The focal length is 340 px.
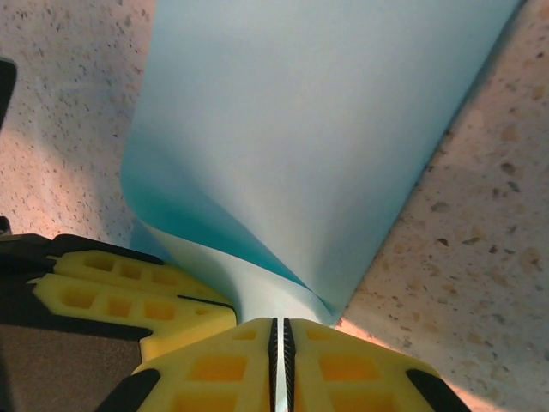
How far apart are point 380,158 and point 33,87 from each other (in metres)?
0.178

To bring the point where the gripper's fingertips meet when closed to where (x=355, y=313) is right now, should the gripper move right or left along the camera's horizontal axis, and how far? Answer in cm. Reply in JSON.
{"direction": "right", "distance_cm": 2.1}

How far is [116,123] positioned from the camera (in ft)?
0.444

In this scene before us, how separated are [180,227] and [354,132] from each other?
7.9 centimetres

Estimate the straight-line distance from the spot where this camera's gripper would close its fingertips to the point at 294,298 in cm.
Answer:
1.5

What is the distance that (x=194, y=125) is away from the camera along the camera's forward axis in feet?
0.363

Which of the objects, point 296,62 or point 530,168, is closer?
point 530,168

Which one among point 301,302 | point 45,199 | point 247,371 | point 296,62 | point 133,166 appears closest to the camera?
point 247,371

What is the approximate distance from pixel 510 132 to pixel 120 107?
12.8 cm

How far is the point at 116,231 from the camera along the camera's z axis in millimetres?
161

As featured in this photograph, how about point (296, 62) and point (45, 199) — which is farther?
point (45, 199)

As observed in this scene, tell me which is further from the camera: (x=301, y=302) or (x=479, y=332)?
(x=301, y=302)

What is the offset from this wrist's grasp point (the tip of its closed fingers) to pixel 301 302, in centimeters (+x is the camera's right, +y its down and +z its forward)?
(0.7, -0.6, 1.2)

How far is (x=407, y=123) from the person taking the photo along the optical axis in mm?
73

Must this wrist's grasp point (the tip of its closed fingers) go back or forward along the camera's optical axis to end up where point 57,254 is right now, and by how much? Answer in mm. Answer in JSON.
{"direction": "forward", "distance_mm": 21}

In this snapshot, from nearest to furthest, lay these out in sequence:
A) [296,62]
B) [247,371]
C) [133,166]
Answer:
[247,371], [296,62], [133,166]

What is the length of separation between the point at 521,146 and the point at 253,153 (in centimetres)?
6.5

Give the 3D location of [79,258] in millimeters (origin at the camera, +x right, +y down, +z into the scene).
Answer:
(-68, 17, 116)

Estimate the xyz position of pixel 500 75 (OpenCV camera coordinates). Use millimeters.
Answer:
(42, -25, 62)

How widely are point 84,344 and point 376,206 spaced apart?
0.267 ft

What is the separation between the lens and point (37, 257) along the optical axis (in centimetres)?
10.7

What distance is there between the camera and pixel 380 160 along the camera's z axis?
0.260 ft

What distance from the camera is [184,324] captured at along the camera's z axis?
0.102 metres

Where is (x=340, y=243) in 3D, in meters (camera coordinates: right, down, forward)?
(0.018, 0.009, 0.092)

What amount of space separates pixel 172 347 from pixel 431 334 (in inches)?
2.74

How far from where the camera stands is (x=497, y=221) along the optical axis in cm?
6.9

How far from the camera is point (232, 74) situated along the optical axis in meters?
0.096
